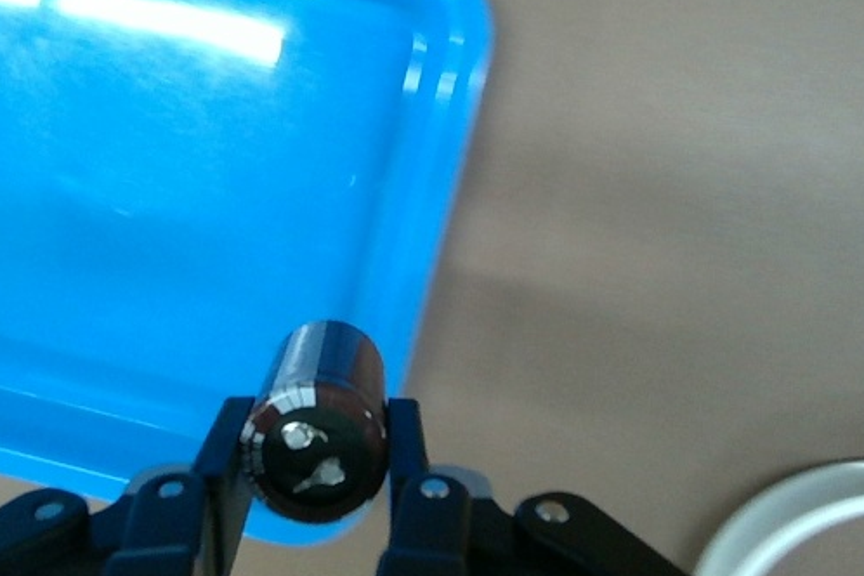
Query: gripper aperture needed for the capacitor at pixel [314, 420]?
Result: 2.7 centimeters
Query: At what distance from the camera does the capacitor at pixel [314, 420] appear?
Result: Close to 12.8 centimeters.
